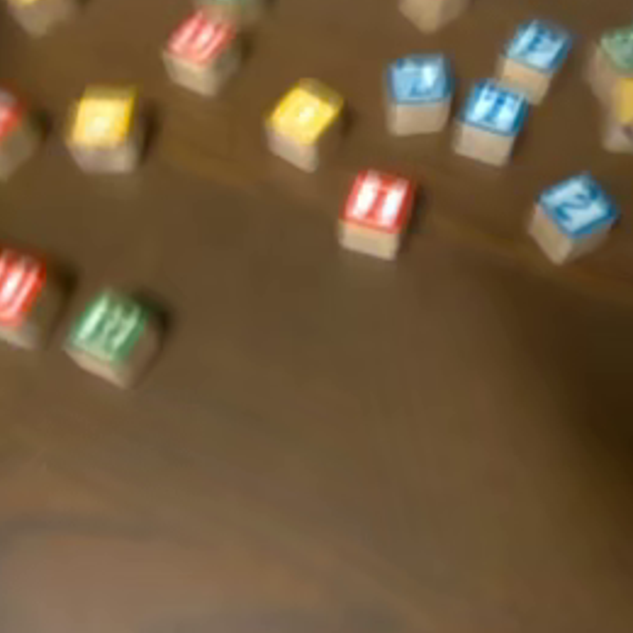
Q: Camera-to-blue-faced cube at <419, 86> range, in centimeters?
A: Around 45 cm.
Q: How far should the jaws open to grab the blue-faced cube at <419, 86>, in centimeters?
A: Around 4 cm.
